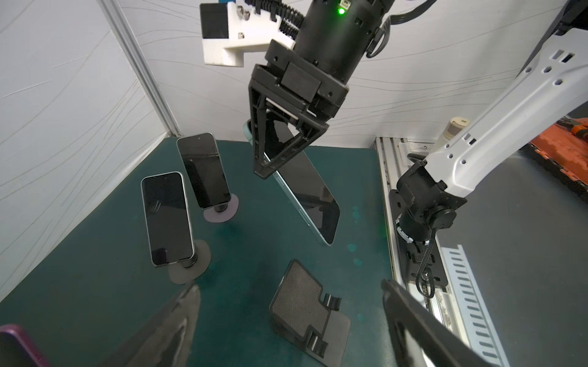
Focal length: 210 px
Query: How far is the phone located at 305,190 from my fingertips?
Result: roughly 0.137 metres
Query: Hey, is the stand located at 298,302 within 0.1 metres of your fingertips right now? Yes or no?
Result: no
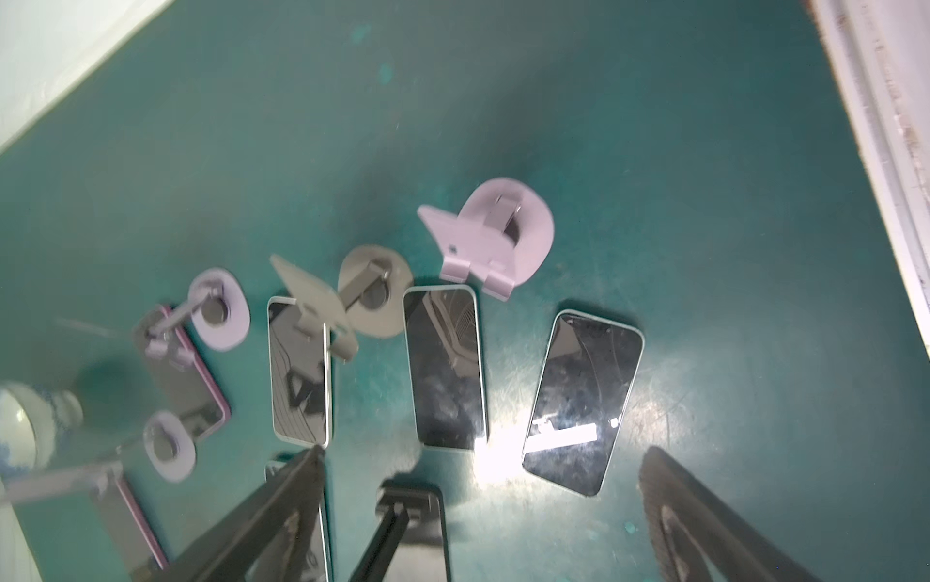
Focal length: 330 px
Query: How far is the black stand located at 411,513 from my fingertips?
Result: roughly 0.276 metres
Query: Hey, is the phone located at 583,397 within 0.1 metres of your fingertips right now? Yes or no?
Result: no
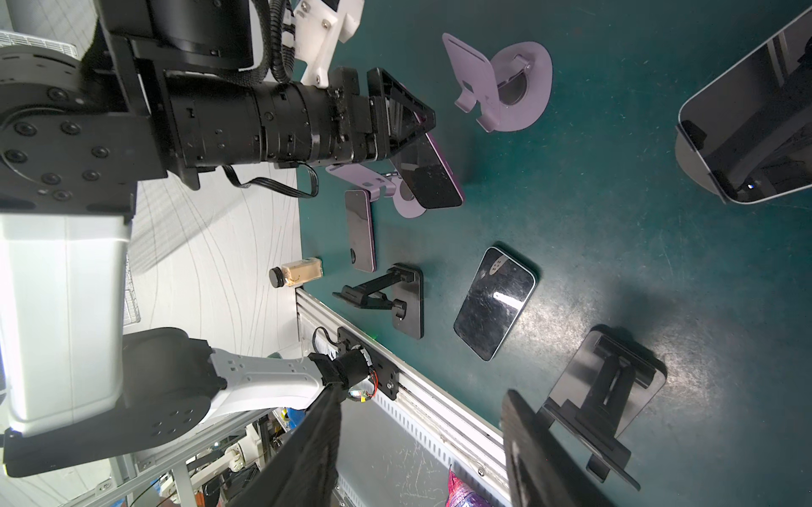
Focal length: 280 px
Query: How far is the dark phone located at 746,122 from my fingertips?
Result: roughly 0.245 metres
